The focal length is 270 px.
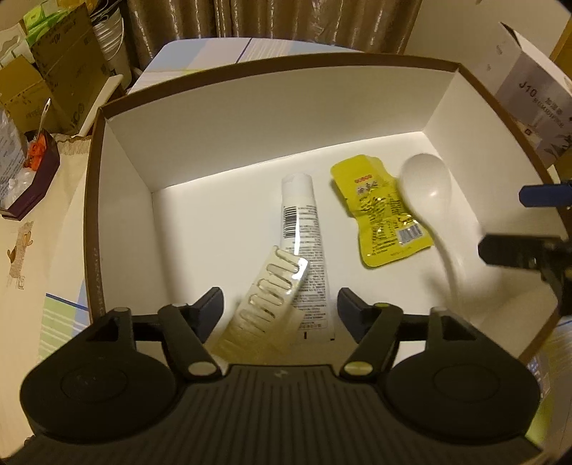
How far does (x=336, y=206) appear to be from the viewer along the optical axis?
24.9cm

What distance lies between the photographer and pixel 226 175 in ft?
0.84

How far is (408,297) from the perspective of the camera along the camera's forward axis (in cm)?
21.5

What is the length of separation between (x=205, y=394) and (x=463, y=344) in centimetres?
7.2

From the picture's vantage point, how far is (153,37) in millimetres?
1016

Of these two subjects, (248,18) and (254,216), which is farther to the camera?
(248,18)

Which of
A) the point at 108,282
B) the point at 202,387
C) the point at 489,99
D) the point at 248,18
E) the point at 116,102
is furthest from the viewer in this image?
the point at 248,18

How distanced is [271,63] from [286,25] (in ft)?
4.08

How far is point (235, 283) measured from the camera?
0.708ft

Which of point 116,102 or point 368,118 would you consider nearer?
point 116,102

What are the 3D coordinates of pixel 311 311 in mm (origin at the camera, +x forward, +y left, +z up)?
(201, -24, -66)

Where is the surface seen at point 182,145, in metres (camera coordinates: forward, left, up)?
(0.205, 0.082, 0.069)

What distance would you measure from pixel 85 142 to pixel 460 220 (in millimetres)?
921

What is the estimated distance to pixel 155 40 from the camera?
104.1 centimetres

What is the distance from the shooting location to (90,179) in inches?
4.75

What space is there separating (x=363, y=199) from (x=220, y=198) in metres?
0.13

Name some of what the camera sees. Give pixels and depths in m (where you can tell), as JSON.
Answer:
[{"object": "clear comb", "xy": [272, 286]}, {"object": "box", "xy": [107, 200], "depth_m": 0.137}]

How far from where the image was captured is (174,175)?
9.33 inches
